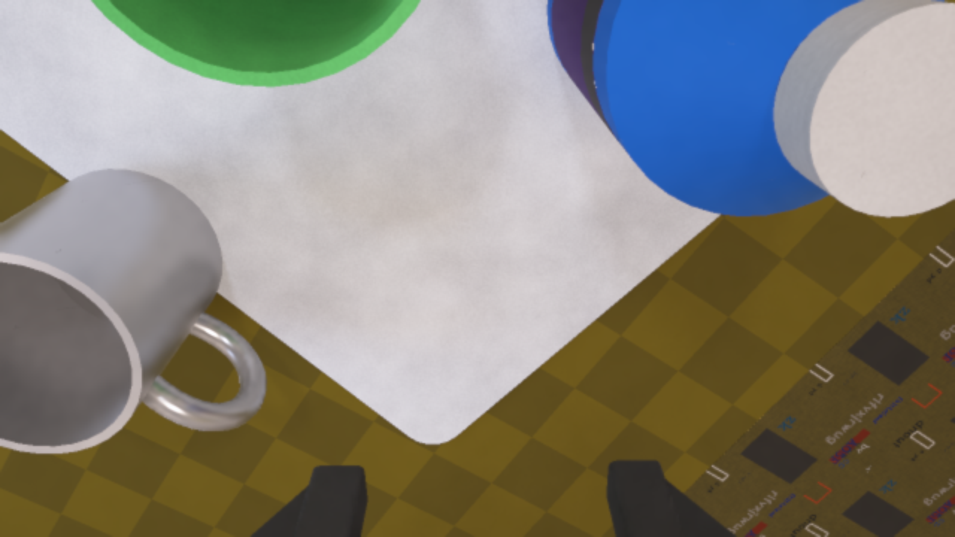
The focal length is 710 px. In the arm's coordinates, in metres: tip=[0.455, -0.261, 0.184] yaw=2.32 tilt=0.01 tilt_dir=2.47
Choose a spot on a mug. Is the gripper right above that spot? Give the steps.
Mug: pixel (143, 291)
Where the gripper would land: (474, 175)
Gap right in the picture ~ -0.107 m
Gap up in the picture ~ -0.015 m
Picture right, in the arm's axes = (cos(yaw), sin(yaw)) = (cos(2.32), sin(2.32)) = (-0.681, 0.732)
Picture up, in the arm's axes = (-sin(yaw), cos(yaw)) = (-0.732, -0.681)
Move = gap right * picture right + gap up * picture up = -0.107 * (-0.681, 0.732) + (-0.015) * (-0.732, -0.681) = (0.084, -0.068) m
Goal = tip + move = (0.455, -0.261) + (0.084, -0.068) = (0.539, -0.329) m
Distance to move = sqrt(0.084**2 + (-0.068)**2) = 0.108 m
Lined up (within 0.02 m)? 0.108 >= 0.02, so no
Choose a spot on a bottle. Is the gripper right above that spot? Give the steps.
Bottle: pixel (727, 82)
Where the gripper would land: (474, 175)
Gap right in the picture ~ 0.044 m
Gap up in the picture ~ 0.062 m
Picture right, in the arm's axes = (cos(yaw), sin(yaw)) = (cos(2.32), sin(2.32)) = (-0.681, 0.732)
Picture up, in the arm's axes = (-sin(yaw), cos(yaw)) = (-0.732, -0.681)
Move = gap right * picture right + gap up * picture up = 0.044 * (-0.681, 0.732) + 0.062 * (-0.732, -0.681) = (-0.075, -0.010) m
Goal = tip + move = (0.455, -0.261) + (-0.075, -0.010) = (0.380, -0.271) m
Distance to move = sqrt((-0.075)**2 + (-0.010)**2) = 0.076 m
Lined up (within 0.02 m)? 0.076 >= 0.02, so no
